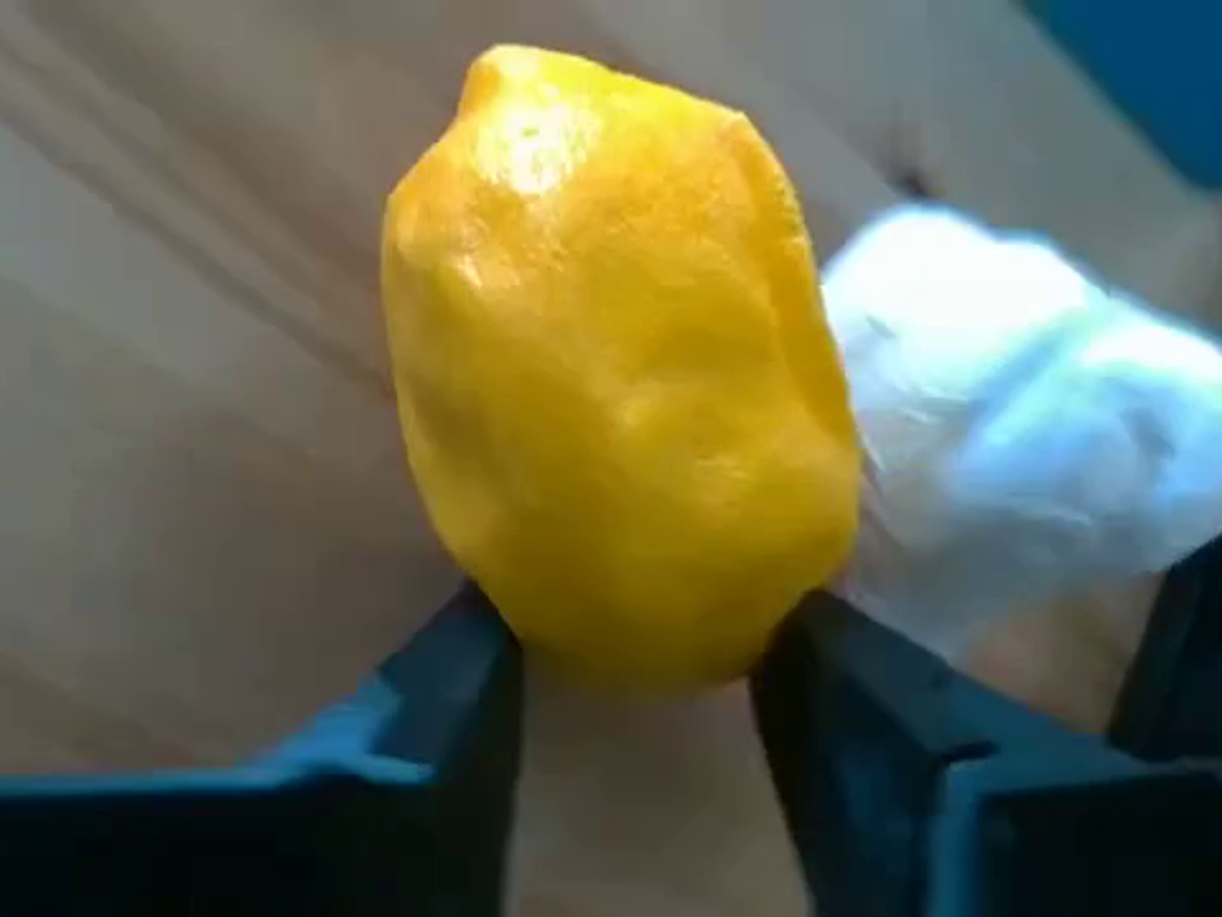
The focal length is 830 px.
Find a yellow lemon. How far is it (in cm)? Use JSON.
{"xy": [625, 390], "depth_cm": 7.3}
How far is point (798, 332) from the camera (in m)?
0.080
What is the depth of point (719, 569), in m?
0.076
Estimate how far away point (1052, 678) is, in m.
0.161
